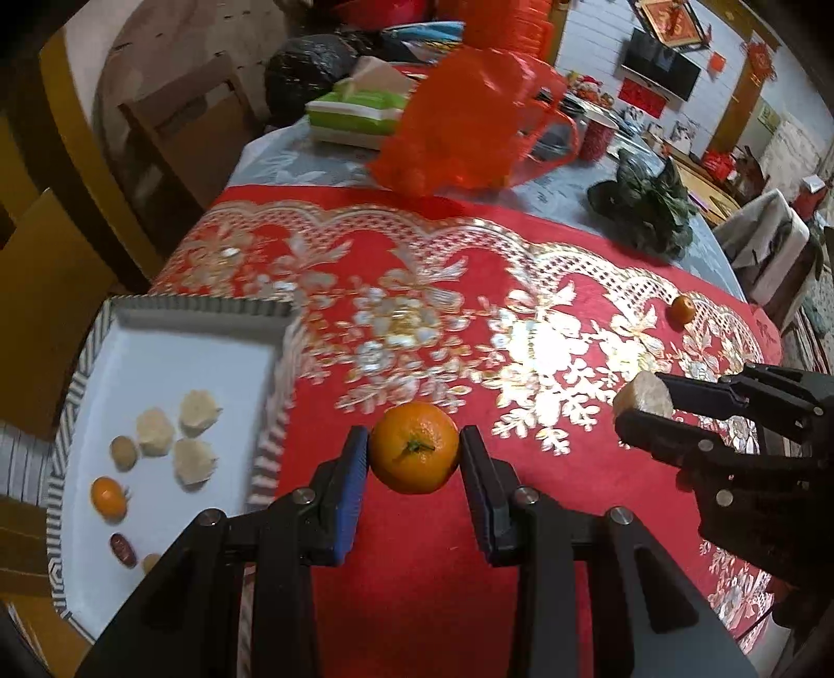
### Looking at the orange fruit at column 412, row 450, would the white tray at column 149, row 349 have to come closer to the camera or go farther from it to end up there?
closer

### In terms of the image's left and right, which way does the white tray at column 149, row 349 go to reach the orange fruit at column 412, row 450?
right

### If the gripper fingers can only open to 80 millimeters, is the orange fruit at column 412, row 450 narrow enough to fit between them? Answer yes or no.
yes

